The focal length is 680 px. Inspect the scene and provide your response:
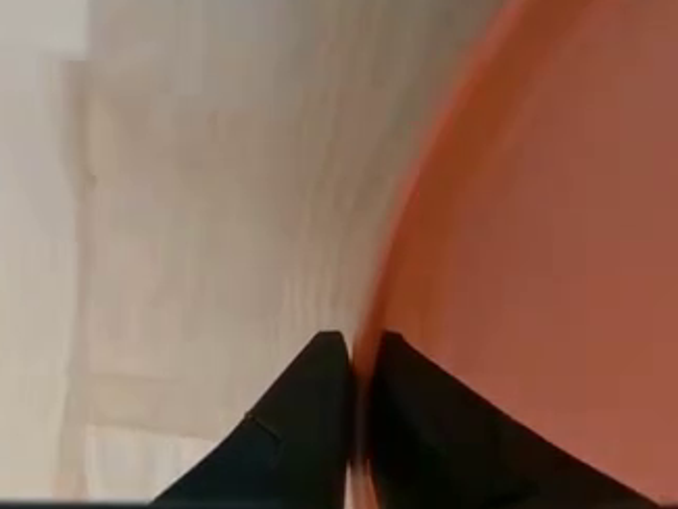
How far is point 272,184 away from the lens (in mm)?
151

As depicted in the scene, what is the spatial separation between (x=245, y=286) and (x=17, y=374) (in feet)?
0.209

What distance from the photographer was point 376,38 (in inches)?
5.58

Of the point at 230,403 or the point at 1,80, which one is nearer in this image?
the point at 1,80

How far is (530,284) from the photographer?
0.132 meters

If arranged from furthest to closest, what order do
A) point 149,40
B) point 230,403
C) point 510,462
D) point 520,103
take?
point 230,403, point 149,40, point 520,103, point 510,462

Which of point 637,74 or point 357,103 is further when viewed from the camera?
point 357,103

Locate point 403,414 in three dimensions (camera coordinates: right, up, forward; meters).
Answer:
(0.007, -0.019, 0.079)

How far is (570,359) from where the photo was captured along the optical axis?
13.8 centimetres

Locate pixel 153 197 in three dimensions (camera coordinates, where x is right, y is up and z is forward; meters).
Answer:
(-0.042, 0.013, 0.151)

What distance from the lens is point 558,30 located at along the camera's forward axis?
0.384 ft

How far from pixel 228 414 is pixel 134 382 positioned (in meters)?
0.025

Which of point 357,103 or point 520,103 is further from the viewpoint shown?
point 357,103

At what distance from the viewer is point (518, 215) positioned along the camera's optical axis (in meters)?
0.127

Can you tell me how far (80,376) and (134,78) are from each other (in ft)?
0.247

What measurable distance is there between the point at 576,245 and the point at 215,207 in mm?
77

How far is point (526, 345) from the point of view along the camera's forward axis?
13.6 centimetres

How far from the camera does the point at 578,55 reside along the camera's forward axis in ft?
0.391

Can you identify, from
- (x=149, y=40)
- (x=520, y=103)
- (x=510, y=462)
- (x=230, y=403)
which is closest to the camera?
(x=510, y=462)

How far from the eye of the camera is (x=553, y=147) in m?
0.124

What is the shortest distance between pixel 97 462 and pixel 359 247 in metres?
0.090

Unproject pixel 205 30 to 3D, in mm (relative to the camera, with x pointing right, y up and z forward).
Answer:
(-28, 47, 140)

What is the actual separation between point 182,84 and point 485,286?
7.6 centimetres
